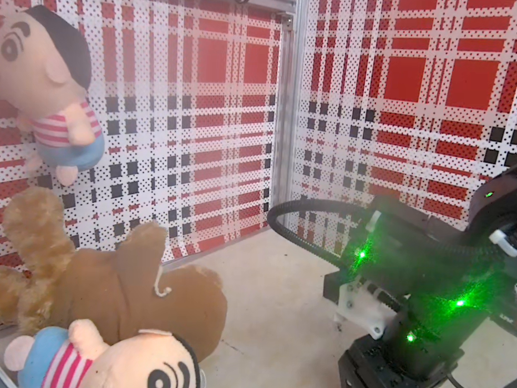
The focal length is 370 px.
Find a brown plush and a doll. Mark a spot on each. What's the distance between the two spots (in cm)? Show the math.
Brown plush: at (96, 286), depth ≈ 41.2 cm
Doll: at (40, 54), depth ≈ 39.6 cm
Offset in the image plane ≈ 23.8 cm
Depth offset = 41.2 - 39.6 = 1.6 cm
Straight-line distance = √(offset in the image plane² + depth offset²) = √(23.8² + 1.6²) = 23.9 cm
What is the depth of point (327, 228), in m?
0.90
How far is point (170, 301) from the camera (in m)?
0.44
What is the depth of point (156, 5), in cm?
59.5
